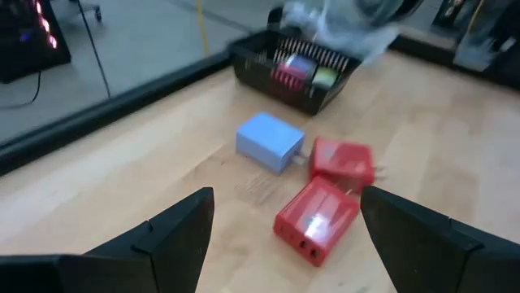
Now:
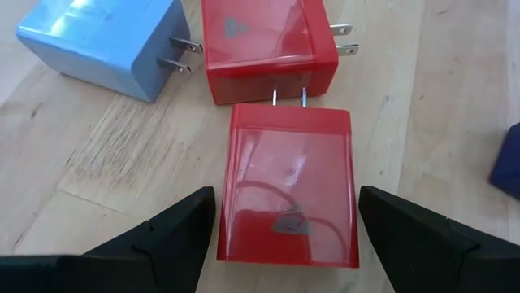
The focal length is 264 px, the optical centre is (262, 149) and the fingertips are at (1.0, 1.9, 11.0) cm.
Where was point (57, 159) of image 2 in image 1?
[230, 185]
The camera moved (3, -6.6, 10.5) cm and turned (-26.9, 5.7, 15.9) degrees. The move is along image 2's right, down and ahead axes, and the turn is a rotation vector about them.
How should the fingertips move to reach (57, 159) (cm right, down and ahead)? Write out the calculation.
Same point in image 1: (230, 185)
Lens distortion: small
Without the rotation = (230, 185) rotated by (26.9, -5.7, -15.9) degrees = (195, 71)
Disparity in x = 195 - 57 = 138 px
Pixels from centre = 195 - 262 = -67 px
Depth = (focal length * move right - pixels from centre * move ahead) / disparity = (264 * 3 - (-67) * 10.5) / 138 = (792 - (-703.5)) / 138 = 1495.5 / 138 = 10.8 cm
Right of the camera = (x - centre x) * depth / focal length = (57 - 262) * 10.8 / 264 = -8.4 cm
Down from the camera = (y - centre y) * depth / focal length = (159 - 149) * 10.8 / 264 = 0.4 cm
Offset = (right, down, depth) - fingertips = (-8.4, 0.4, 10.8) - (1.0, 1.9, 11.0) = (-9.4, -1.5, -0.2) cm
Would closing now pinch that exact spot? no
